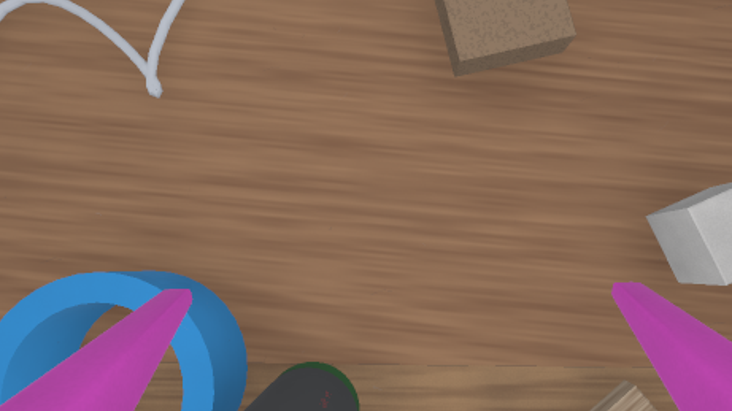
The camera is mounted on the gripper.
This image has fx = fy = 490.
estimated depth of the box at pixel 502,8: 24.9 centimetres
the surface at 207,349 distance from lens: 21.0 centimetres
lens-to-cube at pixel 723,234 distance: 21.5 centimetres
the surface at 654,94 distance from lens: 26.3 centimetres
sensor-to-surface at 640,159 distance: 25.9 centimetres
